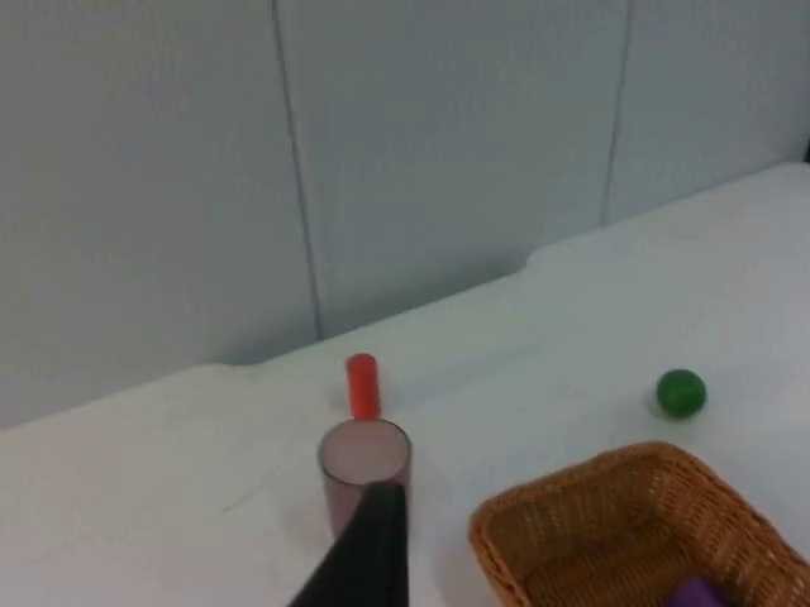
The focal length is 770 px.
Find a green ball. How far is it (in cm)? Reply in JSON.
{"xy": [681, 391], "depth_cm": 71.8}
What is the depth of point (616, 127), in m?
0.97
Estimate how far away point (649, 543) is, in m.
0.61
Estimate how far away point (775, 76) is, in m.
1.07
